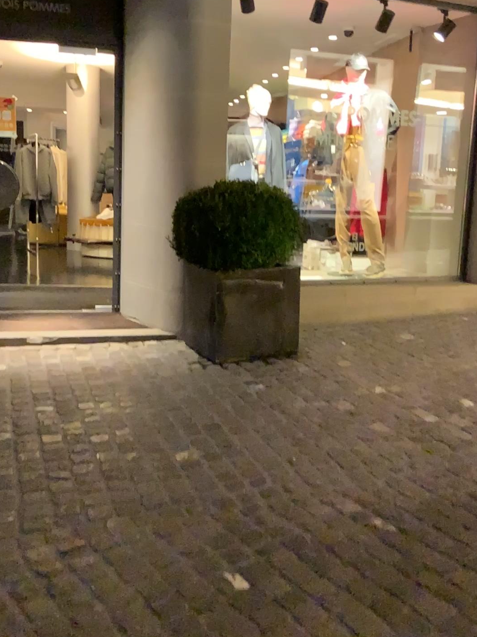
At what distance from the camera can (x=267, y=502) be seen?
2.74 meters

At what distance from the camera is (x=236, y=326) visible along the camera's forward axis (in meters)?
4.48

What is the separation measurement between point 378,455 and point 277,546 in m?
0.90

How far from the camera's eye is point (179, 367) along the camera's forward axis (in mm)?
4498

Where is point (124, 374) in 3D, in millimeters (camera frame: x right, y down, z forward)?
(-677, 332, 4319)

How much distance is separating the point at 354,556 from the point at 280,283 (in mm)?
2418

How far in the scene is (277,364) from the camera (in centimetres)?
453

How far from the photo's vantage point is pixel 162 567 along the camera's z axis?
229 centimetres

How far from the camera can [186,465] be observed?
3.05 m

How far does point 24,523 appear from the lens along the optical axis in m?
2.56

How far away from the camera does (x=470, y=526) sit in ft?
8.47

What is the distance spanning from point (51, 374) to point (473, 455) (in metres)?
2.40

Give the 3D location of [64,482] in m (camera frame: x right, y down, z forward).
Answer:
(-0.68, 0.64, 2.86)

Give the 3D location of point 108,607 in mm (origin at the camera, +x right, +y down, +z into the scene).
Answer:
(-370, 821, 2093)

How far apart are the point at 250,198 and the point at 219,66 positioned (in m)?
1.09

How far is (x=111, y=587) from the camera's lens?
219 cm
